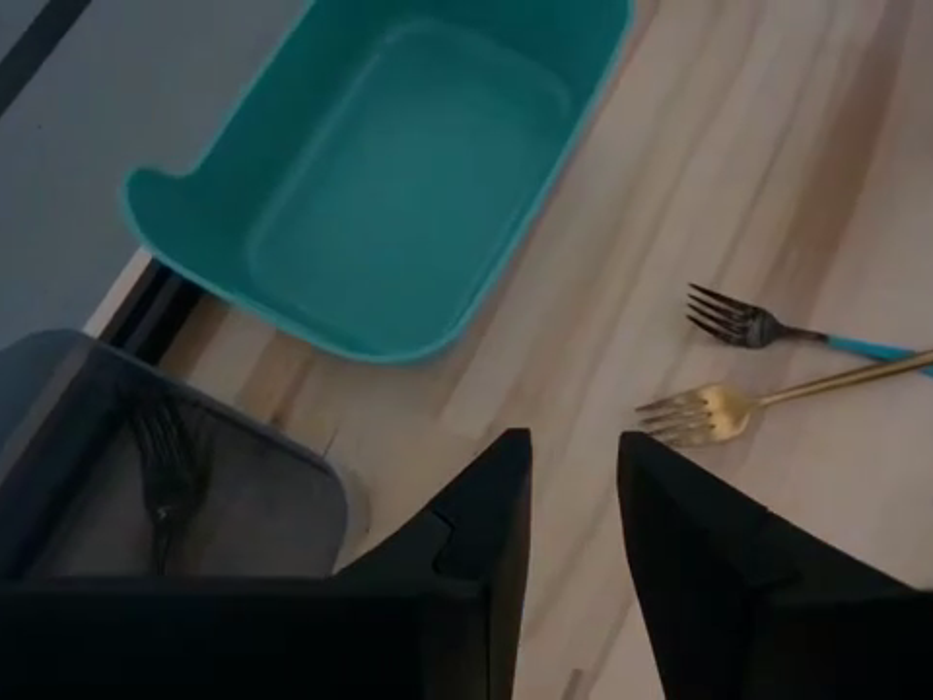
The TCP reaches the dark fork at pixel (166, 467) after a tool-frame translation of 17.5 cm to the left, 8.9 cm down and 15.2 cm forward.
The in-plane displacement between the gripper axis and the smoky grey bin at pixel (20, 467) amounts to 20.9 cm to the left and 6.8 cm down.
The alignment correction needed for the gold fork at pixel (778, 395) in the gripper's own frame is 11.1 cm to the right and 6.8 cm down.
